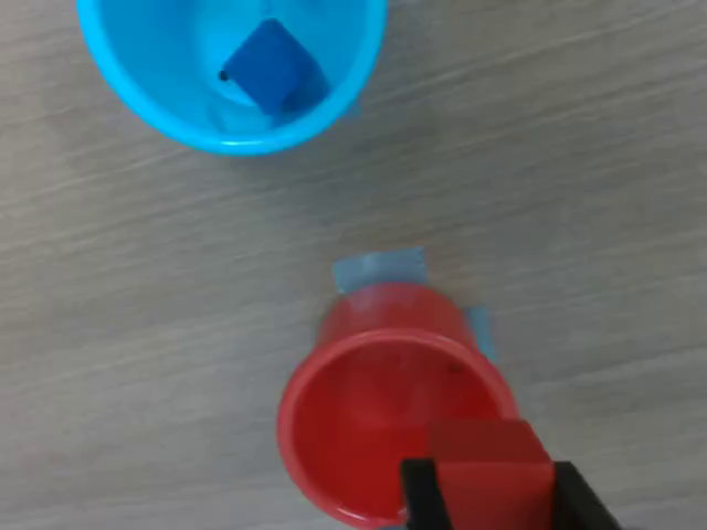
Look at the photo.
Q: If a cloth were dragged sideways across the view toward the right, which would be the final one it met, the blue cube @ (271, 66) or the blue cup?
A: the blue cube
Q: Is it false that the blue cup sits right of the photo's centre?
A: yes
